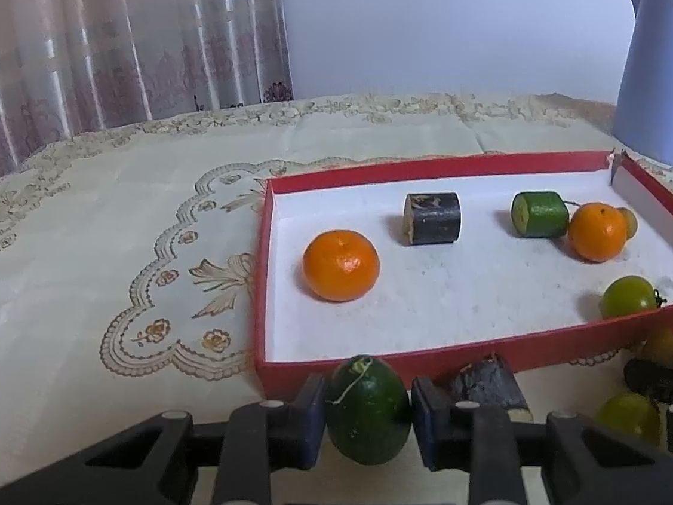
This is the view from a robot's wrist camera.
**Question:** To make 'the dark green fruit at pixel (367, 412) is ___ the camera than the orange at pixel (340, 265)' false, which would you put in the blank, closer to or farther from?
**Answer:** Farther from

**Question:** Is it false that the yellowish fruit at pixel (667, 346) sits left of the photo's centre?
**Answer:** Yes

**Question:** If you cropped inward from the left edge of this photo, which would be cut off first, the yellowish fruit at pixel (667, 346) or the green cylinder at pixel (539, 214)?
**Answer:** The green cylinder

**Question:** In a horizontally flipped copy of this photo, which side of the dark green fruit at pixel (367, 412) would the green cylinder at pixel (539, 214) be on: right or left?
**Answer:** Left

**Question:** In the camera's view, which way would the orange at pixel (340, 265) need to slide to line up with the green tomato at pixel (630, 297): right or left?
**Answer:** Right

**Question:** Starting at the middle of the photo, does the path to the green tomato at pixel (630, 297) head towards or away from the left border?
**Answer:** Away from

